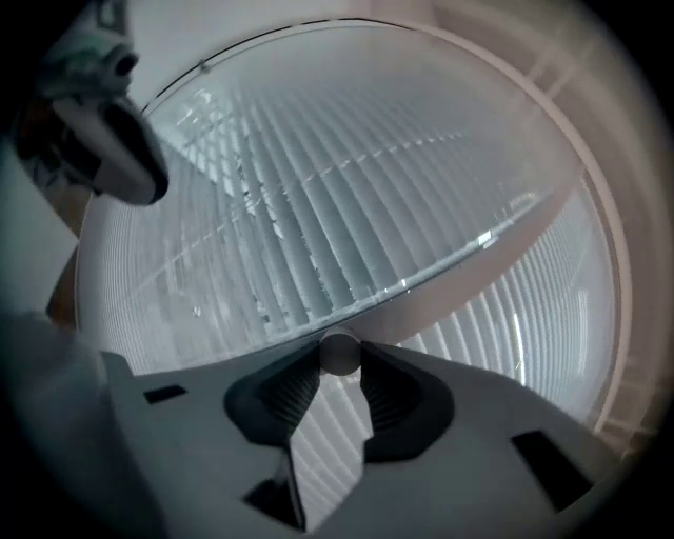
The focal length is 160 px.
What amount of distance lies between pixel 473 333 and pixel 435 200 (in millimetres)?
142

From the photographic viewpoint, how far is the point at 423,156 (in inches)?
6.28

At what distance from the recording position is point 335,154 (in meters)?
0.167

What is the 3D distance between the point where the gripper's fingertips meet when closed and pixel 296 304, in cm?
5.1

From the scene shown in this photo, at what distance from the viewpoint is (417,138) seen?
166 millimetres

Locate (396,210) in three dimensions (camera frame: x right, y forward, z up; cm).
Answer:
(5.9, 14.9, 5.8)

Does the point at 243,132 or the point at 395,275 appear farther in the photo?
the point at 243,132

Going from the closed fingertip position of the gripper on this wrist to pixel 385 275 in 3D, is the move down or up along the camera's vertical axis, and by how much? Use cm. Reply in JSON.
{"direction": "up", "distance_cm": 4.6}

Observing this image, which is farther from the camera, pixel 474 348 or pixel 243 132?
pixel 243 132

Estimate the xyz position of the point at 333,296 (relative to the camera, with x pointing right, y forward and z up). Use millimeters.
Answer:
(-4, 140, -25)

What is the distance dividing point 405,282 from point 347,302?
55 mm

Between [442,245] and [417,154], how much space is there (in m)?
0.121

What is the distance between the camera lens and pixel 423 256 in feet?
0.454

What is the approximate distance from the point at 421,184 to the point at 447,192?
3.1 cm

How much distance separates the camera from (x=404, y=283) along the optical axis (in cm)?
13.5

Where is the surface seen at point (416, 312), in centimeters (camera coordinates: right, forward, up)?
(6.1, 11.4, -3.4)

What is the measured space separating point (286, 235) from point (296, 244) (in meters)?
0.015

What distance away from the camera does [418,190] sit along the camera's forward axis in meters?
0.151

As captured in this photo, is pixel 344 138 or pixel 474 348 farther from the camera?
pixel 344 138

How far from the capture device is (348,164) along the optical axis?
0.536ft

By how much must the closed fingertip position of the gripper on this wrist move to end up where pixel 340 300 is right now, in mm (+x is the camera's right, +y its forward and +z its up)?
(9, 32, 24)

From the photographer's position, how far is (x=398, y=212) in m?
0.148

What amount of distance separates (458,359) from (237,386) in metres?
0.177

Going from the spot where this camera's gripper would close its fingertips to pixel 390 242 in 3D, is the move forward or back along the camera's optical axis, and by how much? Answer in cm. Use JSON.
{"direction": "forward", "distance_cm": 3.7}

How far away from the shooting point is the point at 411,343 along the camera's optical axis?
0.123 meters
